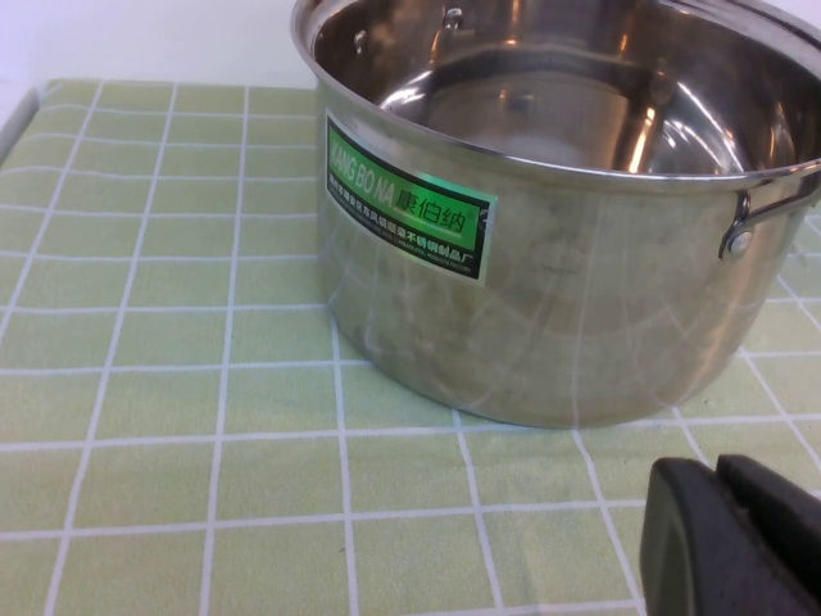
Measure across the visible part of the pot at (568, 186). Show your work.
Actual size ≈ 19.6 cm
Opposite edges: (318, 213), (804, 213)
Size in pixels = 804 − 318 = 486 px
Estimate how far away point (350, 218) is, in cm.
31.7
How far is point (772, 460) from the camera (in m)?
0.334
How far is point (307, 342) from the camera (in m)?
0.371
